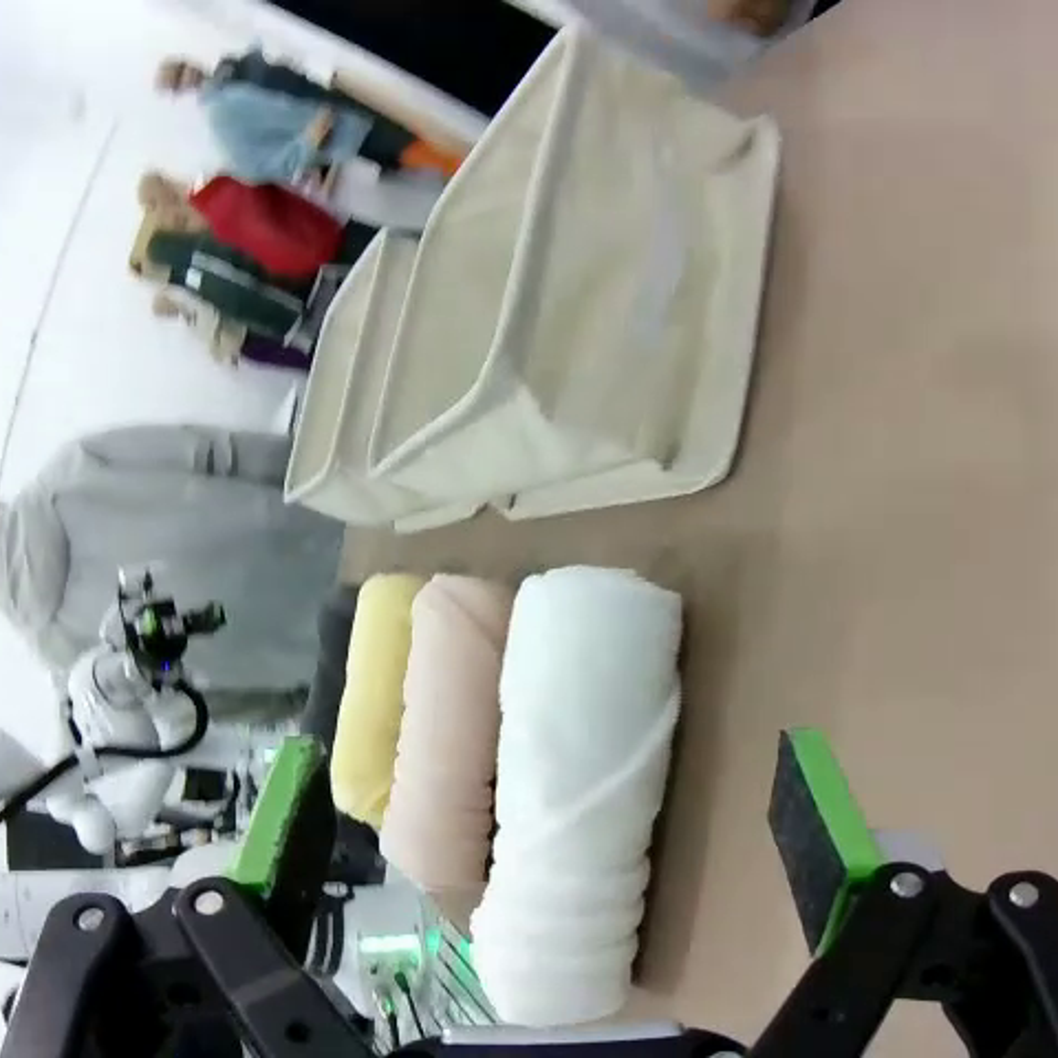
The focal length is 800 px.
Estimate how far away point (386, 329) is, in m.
0.609
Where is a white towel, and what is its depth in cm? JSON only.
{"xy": [571, 781], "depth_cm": 33.6}
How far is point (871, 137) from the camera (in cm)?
32.6
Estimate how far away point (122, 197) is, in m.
3.653
